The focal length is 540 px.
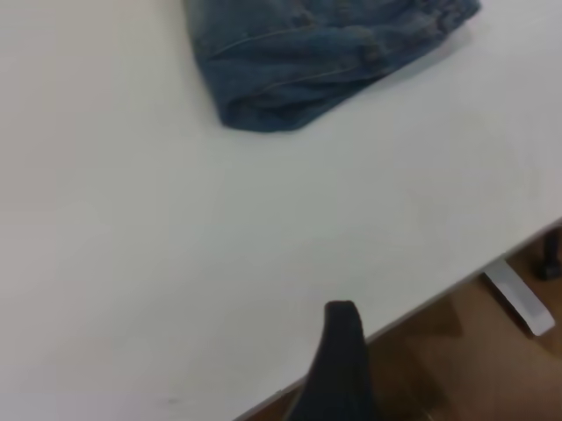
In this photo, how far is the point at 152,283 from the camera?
441mm

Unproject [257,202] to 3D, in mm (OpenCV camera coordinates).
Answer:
(-26, -13, 480)

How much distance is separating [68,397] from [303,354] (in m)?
0.173

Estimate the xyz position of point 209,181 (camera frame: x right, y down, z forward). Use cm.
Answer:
(-7.1, -3.3, 49.3)

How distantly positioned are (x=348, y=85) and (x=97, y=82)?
10.00 inches

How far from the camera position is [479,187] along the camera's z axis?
0.479m

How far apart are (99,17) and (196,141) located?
0.213m

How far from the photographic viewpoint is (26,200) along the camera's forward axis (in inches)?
19.21

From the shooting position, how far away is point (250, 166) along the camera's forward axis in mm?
501

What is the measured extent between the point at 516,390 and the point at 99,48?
0.946 meters

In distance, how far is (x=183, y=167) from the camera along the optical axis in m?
0.501

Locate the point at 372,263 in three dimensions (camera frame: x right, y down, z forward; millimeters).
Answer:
(71, 39, 443)

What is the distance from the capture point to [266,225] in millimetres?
467

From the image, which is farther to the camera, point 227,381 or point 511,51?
point 511,51

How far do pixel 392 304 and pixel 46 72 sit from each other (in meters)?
0.418

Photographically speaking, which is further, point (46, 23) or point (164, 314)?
point (46, 23)

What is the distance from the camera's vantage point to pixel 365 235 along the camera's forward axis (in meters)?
0.458

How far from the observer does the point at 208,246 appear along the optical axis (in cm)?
45.9

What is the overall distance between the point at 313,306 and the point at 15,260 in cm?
25.4

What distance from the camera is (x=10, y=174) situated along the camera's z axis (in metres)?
0.502
